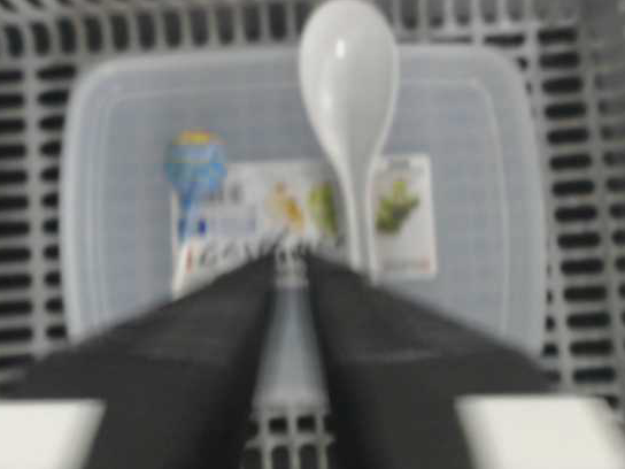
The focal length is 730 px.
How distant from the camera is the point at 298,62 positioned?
331 millimetres

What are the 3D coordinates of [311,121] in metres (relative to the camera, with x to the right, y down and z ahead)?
(0.000, -0.048, 0.312)

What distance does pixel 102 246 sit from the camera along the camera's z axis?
0.32 meters

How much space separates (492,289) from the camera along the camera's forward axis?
0.32 meters

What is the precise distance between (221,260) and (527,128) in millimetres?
148

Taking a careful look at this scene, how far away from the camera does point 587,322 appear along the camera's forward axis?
40.3 cm

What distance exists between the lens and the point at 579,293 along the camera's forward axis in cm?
40.4

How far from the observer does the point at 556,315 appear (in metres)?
0.40

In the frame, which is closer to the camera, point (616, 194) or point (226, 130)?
point (226, 130)

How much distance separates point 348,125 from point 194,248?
0.281ft

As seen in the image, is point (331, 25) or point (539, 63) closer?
point (331, 25)

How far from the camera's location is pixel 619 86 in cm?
40.3

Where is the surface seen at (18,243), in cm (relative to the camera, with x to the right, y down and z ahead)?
(-16.0, 0.5, 39.6)

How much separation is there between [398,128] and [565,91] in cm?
14.2

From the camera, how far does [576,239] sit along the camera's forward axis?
0.41 meters

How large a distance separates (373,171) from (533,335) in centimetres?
9.9

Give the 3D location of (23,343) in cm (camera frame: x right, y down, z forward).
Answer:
(-15.7, 5.9, 39.5)

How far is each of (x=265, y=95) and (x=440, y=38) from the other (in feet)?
0.44

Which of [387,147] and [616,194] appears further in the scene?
[616,194]

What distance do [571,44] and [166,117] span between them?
0.771 ft

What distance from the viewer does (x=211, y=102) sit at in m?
0.33
